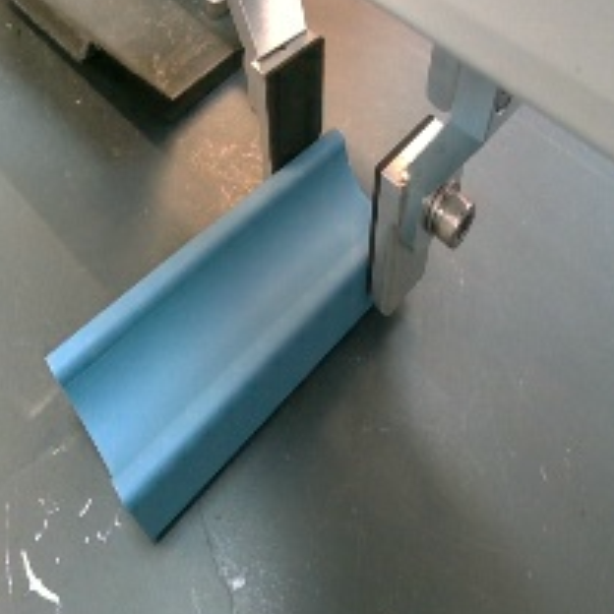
Tell me which of the point at 181,25 and the point at 565,302 sits nearer to the lens. Format: JSON -> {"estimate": "point at 565,302"}
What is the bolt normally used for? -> Fastening parts together
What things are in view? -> Blue channel-shaped piece, two gripper fingers, bolt, dark metal piece, grey surface
Which one is more distant from the lens: the point at 63,214 or the dark tabletop near 512,506? Format: JSON -> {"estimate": "point at 63,214"}
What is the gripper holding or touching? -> The gripper's fingers are at one end of a long blue channel-shaped piece.
